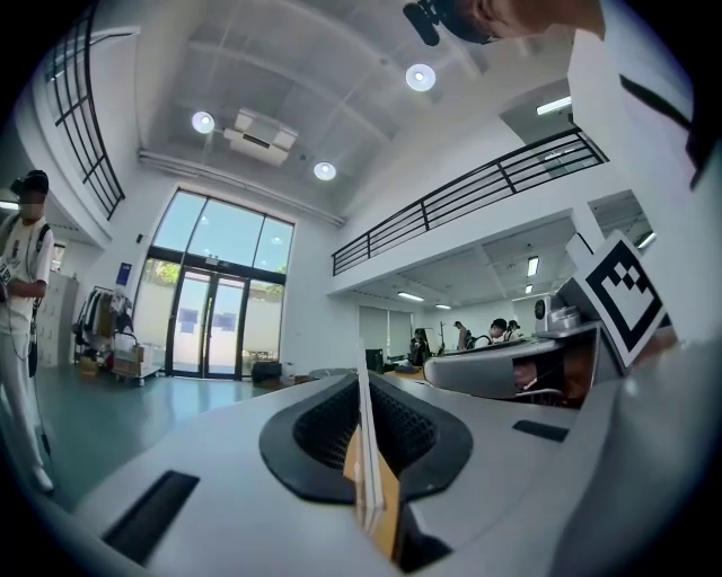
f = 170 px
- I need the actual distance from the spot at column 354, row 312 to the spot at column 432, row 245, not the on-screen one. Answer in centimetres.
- distance from the spot at column 354, row 312 to the spot at column 432, row 245 is roughly 327.1 cm
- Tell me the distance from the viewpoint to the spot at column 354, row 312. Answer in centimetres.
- Along the camera's viewing axis, the spot at column 354, row 312 is 512.6 cm out.
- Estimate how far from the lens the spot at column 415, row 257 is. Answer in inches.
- The z-distance from the camera to the spot at column 415, row 257 is 101.9 in.
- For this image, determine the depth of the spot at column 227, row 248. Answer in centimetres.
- The distance between the lens and the spot at column 227, row 248 is 332.3 cm.
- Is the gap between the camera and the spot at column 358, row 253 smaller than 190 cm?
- No.
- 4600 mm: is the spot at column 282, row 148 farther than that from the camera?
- No.
